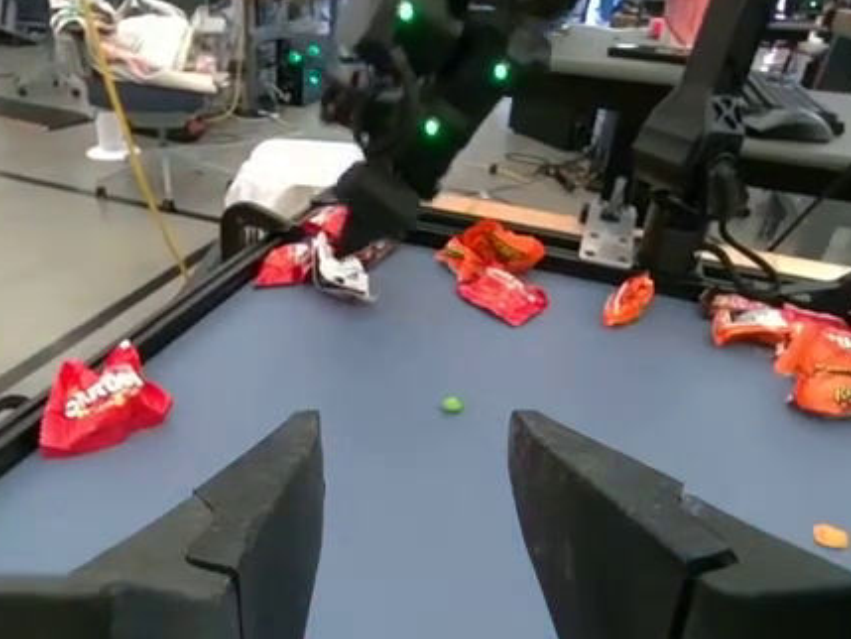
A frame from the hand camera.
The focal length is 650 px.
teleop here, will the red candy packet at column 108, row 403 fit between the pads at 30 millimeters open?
No.
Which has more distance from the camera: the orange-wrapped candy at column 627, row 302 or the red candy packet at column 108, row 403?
orange-wrapped candy
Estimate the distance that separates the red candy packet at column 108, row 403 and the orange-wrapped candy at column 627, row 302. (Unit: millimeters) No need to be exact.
432
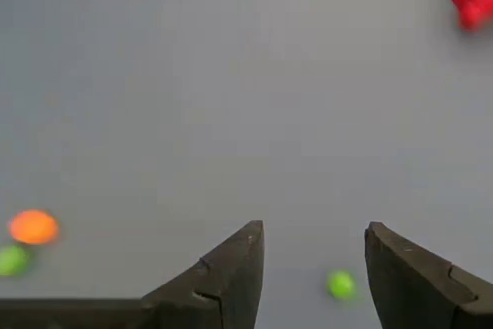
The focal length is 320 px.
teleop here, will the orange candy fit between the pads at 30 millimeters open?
Yes.
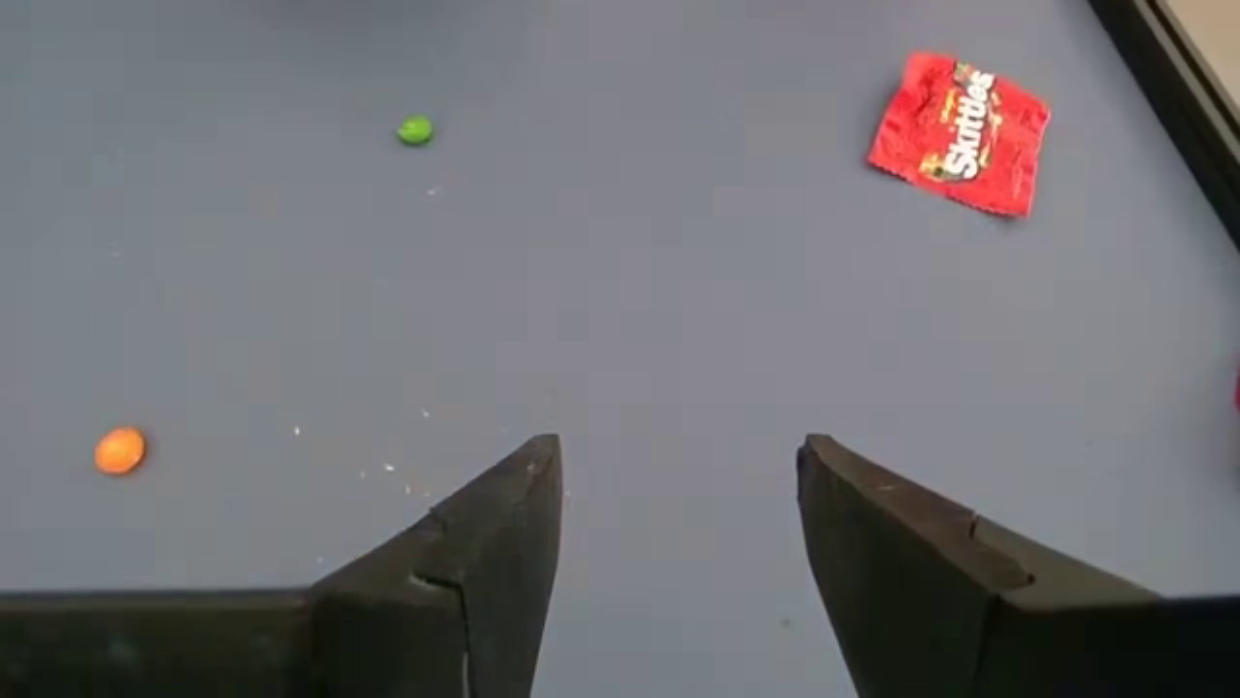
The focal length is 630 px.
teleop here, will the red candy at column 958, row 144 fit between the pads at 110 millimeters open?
Yes.
